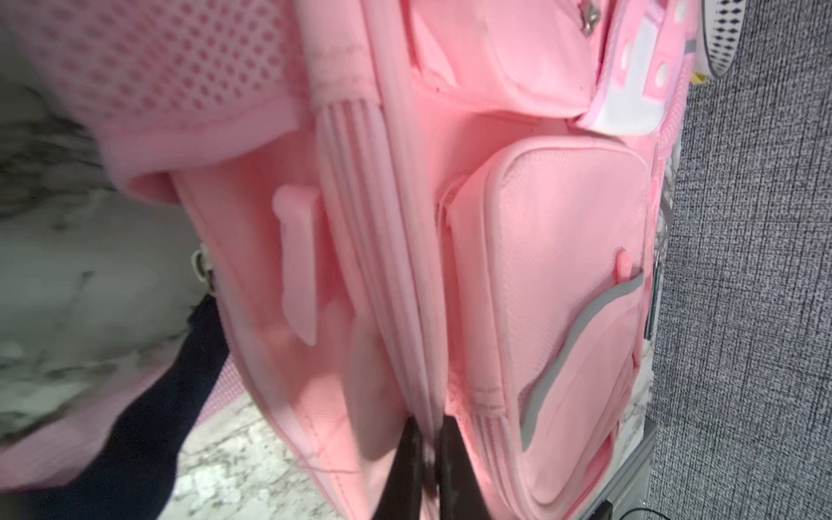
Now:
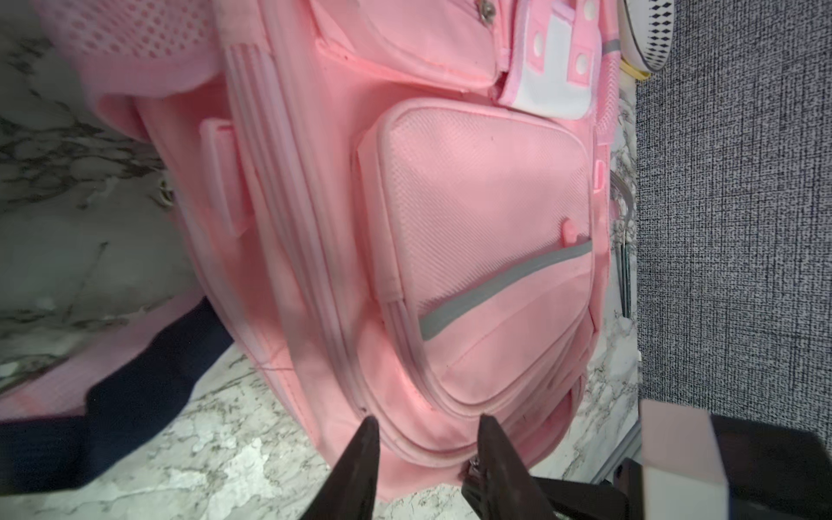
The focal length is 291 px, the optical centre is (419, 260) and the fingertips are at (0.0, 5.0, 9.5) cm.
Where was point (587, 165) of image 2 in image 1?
[647, 187]
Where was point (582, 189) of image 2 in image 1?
[640, 214]
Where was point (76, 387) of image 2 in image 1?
[53, 457]
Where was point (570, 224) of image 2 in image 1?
[626, 255]
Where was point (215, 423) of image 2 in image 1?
[217, 476]
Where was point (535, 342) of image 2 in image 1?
[595, 399]
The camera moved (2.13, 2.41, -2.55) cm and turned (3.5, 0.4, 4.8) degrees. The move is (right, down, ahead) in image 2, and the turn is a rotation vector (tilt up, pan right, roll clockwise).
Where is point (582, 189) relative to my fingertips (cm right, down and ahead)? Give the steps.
Match in image 1: (640, 214)
Lens distortion: small
Without the rotation = (640, 214) rotated by (-3.5, -0.4, -4.8) degrees = (631, 214)
Parallax in x = 631 - 582 = 49 px
Pixels from centre = 631 - 419 = 212 px
Depth = (focal length * move right - pixels from centre * move ahead) / parallax = (291 * 2.13 - 212 * (-2.55)) / 49 = (619.83 - (-540.6)) / 49 = 1160.43 / 49 = 23.7 cm
Right of the camera: about 13.3 cm
Down from the camera: about -5.5 cm
Offset = (right, down, depth) - fingertips = (13.3, -5.5, 23.7) - (0.0, 5.0, 9.5) = (13.3, -10.5, 14.2) cm
Would closing now pinch that exact spot? no
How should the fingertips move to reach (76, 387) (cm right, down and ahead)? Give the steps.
Match in image 1: (53, 457)
Lens distortion: small
Without the rotation = (53, 457) rotated by (-3.5, -0.4, -4.8) degrees = (49, 519)
Parallax in y = 519 - 387 = 132 px
Pixels from centre = 519 - 260 = 259 px
Depth = (focal length * move down - pixels from centre * move ahead) / parallax = (291 * 2.41 - 259 * (-2.55)) / 132 = (701.31 - (-660.45)) / 132 = 1361.76 / 132 = 10.3 cm
Right of the camera: about -12.2 cm
Down from the camera: about 4.2 cm
Offset = (right, down, depth) - fingertips = (-12.2, 4.2, 10.3) - (0.0, 5.0, 9.5) = (-12.2, -0.8, 0.8) cm
Would closing now pinch that exact spot? no
